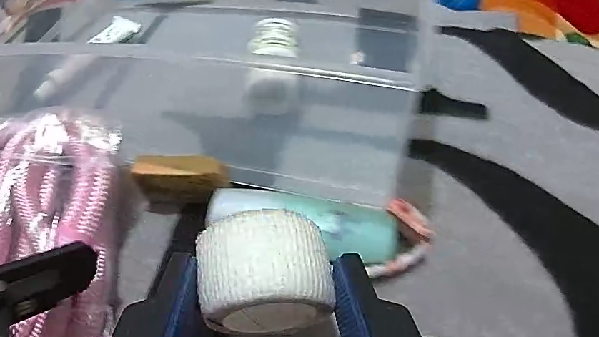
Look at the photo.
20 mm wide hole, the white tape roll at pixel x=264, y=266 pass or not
No
